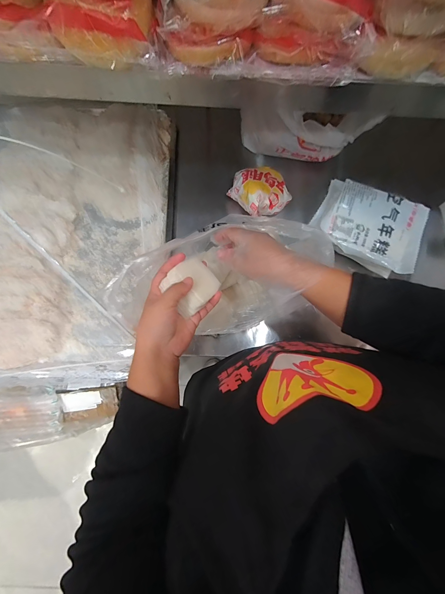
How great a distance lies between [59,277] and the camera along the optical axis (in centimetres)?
50.2

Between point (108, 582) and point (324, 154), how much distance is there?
695 mm

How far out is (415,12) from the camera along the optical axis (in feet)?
0.761

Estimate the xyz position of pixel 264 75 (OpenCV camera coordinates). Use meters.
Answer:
(0.044, -0.229, 0.271)

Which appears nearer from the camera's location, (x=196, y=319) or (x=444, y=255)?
(x=196, y=319)

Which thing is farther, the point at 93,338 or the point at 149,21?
the point at 93,338

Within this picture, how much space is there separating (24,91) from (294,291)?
40.7 cm

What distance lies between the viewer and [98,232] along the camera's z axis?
542 millimetres

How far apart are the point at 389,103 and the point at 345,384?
0.521 m

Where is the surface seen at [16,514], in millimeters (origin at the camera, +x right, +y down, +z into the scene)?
(-893, 940, 1133)

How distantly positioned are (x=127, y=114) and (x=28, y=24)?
0.362m

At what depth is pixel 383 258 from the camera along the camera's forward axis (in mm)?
481

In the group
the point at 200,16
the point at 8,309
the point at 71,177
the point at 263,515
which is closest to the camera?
the point at 263,515

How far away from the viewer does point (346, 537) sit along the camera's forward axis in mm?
123

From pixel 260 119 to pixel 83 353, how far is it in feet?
1.866

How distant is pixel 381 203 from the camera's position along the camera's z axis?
487 millimetres

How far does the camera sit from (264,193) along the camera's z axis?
0.487 m

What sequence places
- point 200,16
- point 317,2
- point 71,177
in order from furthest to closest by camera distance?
point 71,177 > point 200,16 > point 317,2

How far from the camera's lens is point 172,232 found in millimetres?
533

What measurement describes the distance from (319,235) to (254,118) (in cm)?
32.4

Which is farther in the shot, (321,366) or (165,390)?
(165,390)

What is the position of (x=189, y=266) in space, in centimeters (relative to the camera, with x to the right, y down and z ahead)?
(-4.5, -4.1, 35.3)

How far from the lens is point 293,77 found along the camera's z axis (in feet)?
0.892
